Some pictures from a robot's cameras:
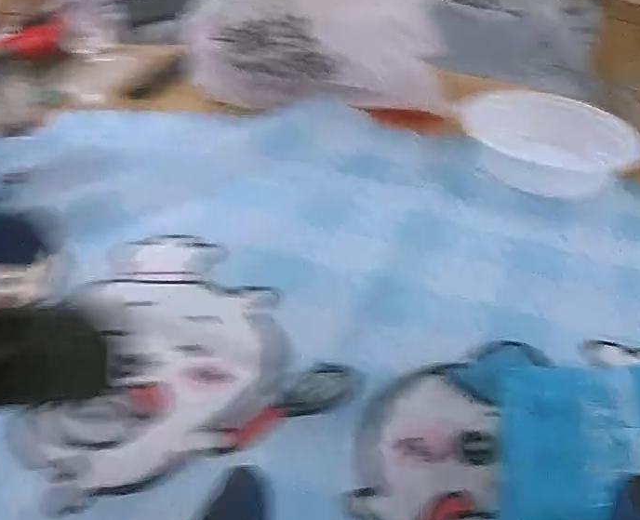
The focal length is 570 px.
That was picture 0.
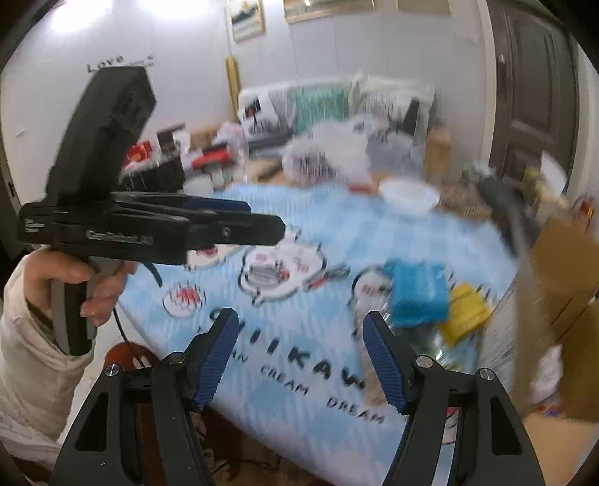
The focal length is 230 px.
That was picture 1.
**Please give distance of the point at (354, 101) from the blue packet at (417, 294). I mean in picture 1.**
~1657 mm.

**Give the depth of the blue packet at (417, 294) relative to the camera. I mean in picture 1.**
~237 mm.

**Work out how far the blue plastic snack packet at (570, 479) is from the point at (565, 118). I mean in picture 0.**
~357 mm.

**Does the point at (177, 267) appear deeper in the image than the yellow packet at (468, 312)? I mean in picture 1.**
Yes.

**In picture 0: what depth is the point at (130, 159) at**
~427 mm.

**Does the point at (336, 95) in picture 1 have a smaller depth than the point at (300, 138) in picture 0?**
No.

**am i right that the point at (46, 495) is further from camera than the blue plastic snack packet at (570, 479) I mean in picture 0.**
Yes.

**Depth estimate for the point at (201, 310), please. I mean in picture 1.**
~308 mm.

